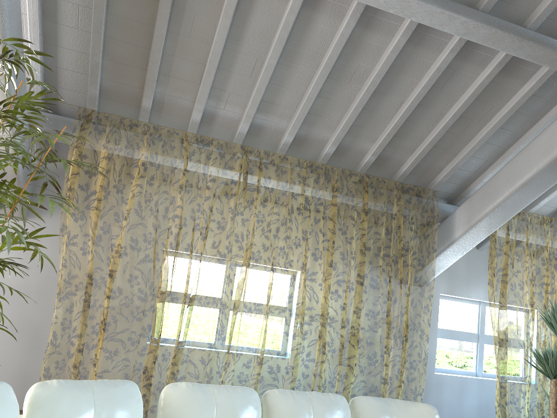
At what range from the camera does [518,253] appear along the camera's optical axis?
11.1m

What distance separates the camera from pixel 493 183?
4.53 meters

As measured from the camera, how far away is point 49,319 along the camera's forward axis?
444cm

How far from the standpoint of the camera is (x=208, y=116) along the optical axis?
4.26 m

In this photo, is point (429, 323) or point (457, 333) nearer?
point (457, 333)

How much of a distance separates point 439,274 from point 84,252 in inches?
281

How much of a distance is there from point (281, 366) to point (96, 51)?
7.14m

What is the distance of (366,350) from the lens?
9.55 m

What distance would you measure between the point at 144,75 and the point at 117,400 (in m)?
2.68

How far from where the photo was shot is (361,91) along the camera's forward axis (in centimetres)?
403

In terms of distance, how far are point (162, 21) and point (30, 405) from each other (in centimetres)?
263

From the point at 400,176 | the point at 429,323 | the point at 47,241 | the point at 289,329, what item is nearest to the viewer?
the point at 47,241

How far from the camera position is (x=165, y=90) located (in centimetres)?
402

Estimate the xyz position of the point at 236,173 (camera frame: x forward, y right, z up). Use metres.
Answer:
(10.02, -0.88, 0.73)

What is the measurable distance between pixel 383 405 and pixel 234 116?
2.72 m

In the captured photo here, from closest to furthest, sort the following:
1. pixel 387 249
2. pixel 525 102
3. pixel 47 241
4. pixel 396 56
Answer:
pixel 396 56
pixel 525 102
pixel 47 241
pixel 387 249

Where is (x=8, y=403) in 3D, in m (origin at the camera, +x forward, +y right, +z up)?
(1.75, -0.98, -0.70)

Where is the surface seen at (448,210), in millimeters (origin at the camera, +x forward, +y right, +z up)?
(5187, 1828, -20)

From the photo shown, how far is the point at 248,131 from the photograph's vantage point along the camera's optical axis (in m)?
4.42

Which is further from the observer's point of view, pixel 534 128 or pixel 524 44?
pixel 534 128

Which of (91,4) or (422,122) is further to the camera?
(422,122)

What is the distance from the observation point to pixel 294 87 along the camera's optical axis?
13.2ft

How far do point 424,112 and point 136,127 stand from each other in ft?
24.6
